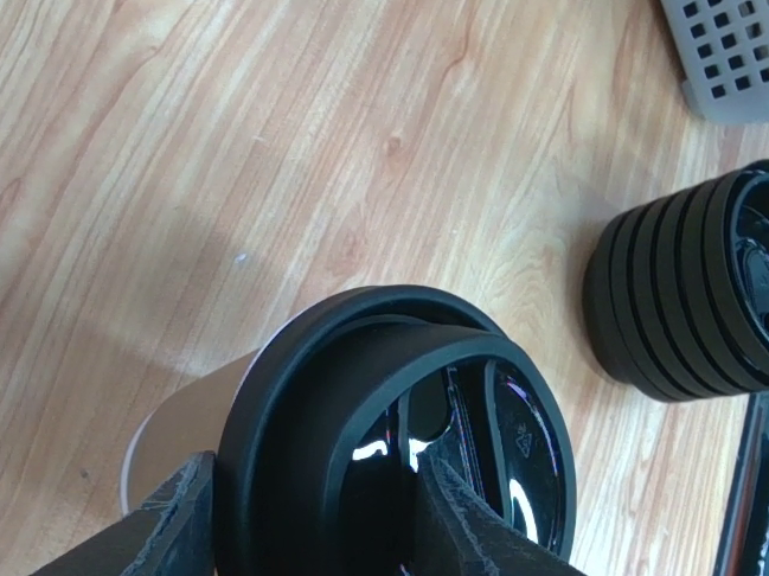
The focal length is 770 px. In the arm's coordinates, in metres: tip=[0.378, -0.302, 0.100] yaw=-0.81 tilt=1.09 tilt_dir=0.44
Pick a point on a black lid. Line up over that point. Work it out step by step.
Black lid: pixel (389, 386)
Spot straight below the gripper: (315, 482)
Gap right in the image ≈ 0.002 m
Gap up in the image ≈ 0.017 m
Image right, in the arm's axes = (cos(yaw), sin(yaw)) = (cos(-0.81), sin(-0.81)) = (0.689, -0.724)
Image up, in the arm's axes = (-sin(yaw), cos(yaw)) = (0.724, 0.689)
Move = gap right × image right + gap up × image up = 0.002 × (0.689, -0.724) + 0.017 × (0.724, 0.689) = (0.014, 0.010) m
Goal = tip + move = (0.378, -0.302) + (0.014, 0.010) = (0.392, -0.292) m
Length of the move = √(0.014² + 0.010²) = 0.017 m
Already lined up (within 0.02 m)? 0.017 < 0.02, so yes
